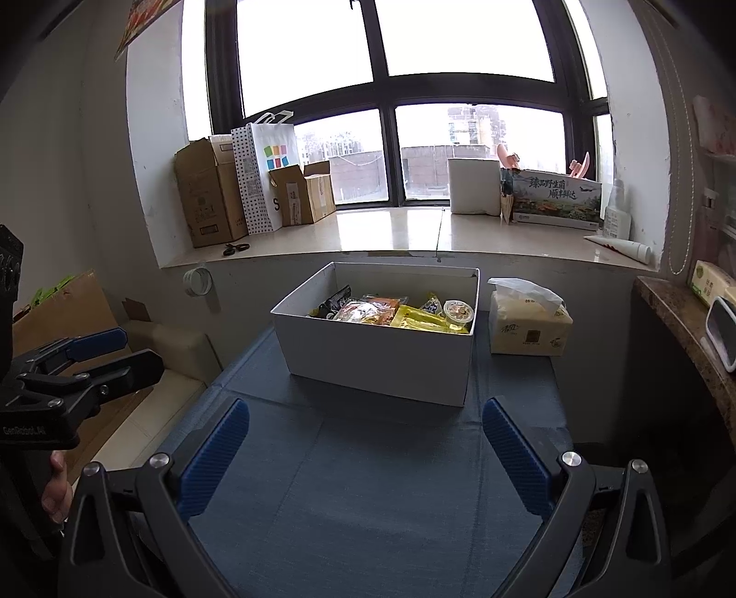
(1) What depth would a depth sensor at the camera report for the spot at pixel <381, 137> (cm)?
Solution: 92.3 centimeters
(2) What depth does the camera see the spot at pixel <294, 349> at (cm)?
Solution: 42.7 centimeters
(3) Please give distance of the spot at pixel <316, 407> from the spot at pixel <409, 336>. Report lengths in cm.
Solution: 17.5 centimeters
